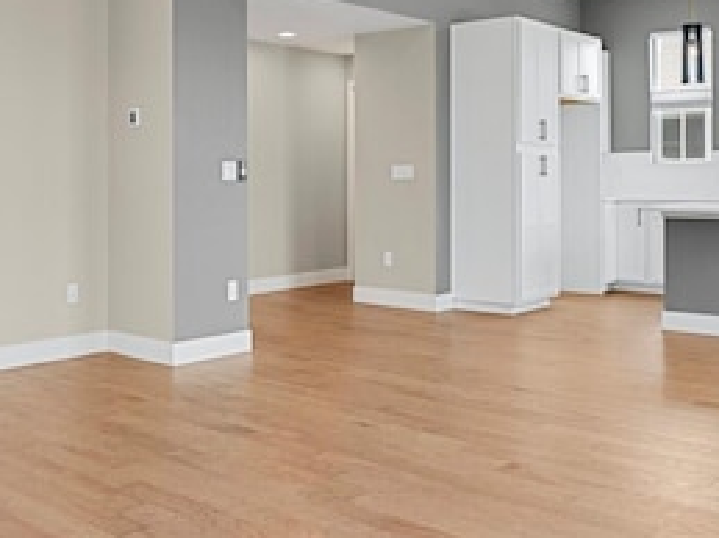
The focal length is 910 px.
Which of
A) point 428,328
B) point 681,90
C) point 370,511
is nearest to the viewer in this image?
point 370,511

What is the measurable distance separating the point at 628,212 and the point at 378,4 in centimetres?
373

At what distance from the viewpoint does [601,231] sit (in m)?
9.32

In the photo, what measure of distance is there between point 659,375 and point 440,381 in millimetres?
1261

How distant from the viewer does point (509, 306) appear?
770 centimetres

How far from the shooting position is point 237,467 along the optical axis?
11.8 feet

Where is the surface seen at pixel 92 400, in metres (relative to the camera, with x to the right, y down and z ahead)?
(-1.34, 0.66, 4.53)

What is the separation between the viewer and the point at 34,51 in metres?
5.17

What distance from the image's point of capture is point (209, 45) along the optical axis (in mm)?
5460

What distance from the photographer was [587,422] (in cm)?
442

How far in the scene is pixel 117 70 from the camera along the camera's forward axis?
554 cm

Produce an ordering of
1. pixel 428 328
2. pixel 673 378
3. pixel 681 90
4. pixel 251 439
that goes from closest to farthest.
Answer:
pixel 251 439, pixel 673 378, pixel 428 328, pixel 681 90

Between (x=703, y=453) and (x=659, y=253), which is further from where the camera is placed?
(x=659, y=253)

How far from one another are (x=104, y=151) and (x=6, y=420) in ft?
6.84

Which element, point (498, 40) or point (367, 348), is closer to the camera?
point (367, 348)

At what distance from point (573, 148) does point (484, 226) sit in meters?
2.23

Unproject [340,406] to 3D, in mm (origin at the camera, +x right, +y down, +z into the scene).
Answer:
(-111, 659, 4574)

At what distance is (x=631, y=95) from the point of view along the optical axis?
9.49 m

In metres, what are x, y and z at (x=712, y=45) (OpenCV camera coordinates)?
(3.32, -2.15, 8.92)

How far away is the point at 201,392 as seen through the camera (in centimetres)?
477

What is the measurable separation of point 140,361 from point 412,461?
2.33 m

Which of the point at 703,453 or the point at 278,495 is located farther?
the point at 703,453

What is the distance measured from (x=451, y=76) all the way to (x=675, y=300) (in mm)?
2546
